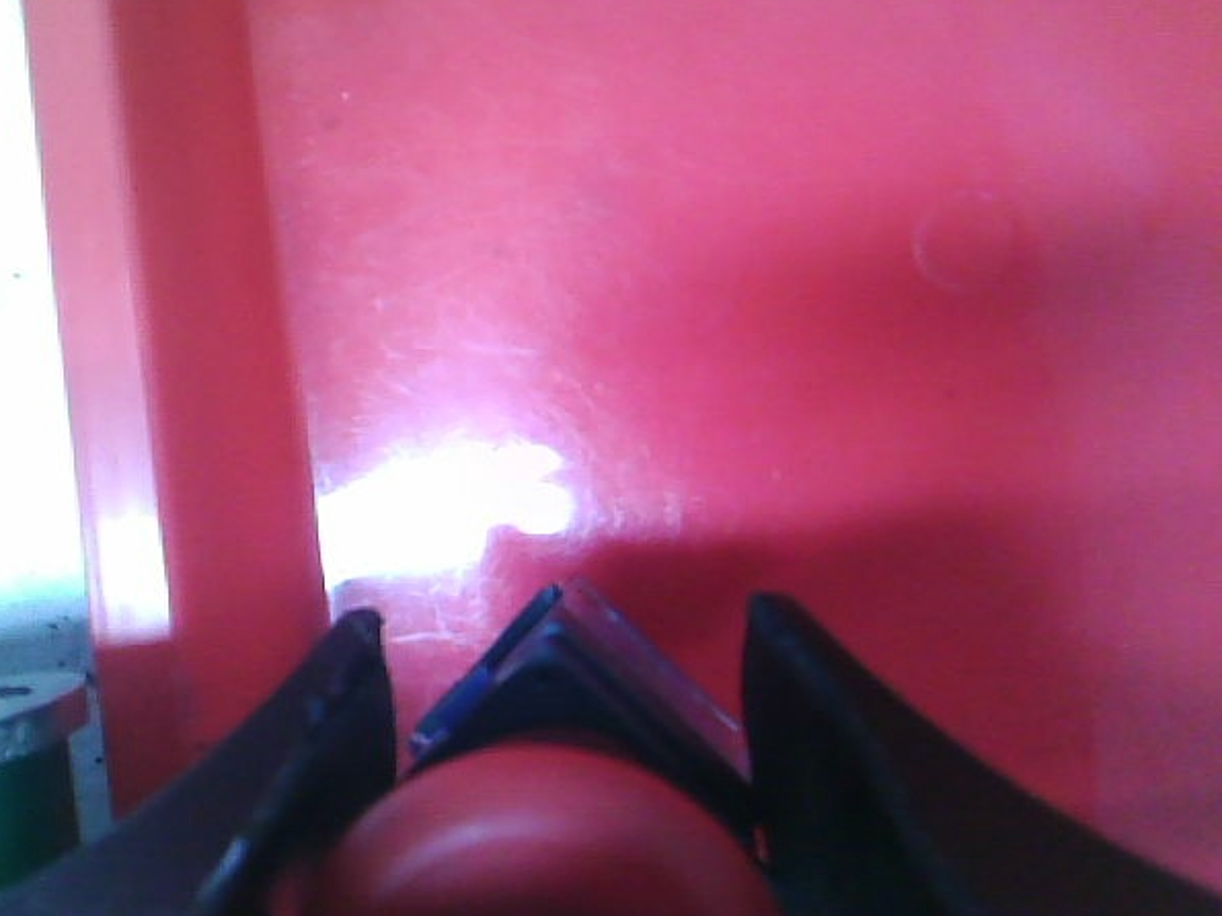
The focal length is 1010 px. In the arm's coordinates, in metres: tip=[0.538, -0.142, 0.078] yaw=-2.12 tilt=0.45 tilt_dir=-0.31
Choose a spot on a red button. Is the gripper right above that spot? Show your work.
Red button: pixel (535, 838)
Spot straight below the gripper: (584, 685)
Gap right in the image ≈ 0.000 m
Gap up in the image ≈ -0.007 m
Image right, in the arm's axes = (cos(yaw), sin(yaw)) = (cos(-2.12), sin(-2.12)) = (-0.522, -0.853)
Image up, in the arm's axes = (-sin(yaw), cos(yaw)) = (0.853, -0.522)
Move = gap right × image right + gap up × image up = 0.000 × (-0.522, -0.853) + (-0.007) × (0.853, -0.522) = (-0.006, 0.004) m
Target = tip + move = (0.538, -0.142) + (-0.006, 0.004) = (0.532, -0.138) m
Distance to move = √((-0.006)² + 0.004²) = 0.007 m
Lined up (within 0.02 m)? 0.007 < 0.02, so yes
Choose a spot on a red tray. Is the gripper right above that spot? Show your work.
Red tray: pixel (732, 249)
Spot straight below the gripper: (584, 685)
Gap right in the image ≈ 0.021 m
Gap up in the image ≈ 0.061 m
Image right, in the arm's axes = (cos(yaw), sin(yaw)) = (cos(-2.12), sin(-2.12)) = (-0.522, -0.853)
Image up, in the arm's axes = (-sin(yaw), cos(yaw)) = (0.853, -0.522)
Move = gap right × image right + gap up × image up = 0.021 × (-0.522, -0.853) + 0.061 × (0.853, -0.522) = (0.041, -0.050) m
Target = tip + move = (0.538, -0.142) + (0.041, -0.050) = (0.579, -0.192) m
Distance to move = √(0.041² + (-0.050)²) = 0.065 m
Lined up (within 0.02 m)? 0.065 ≥ 0.02, so no
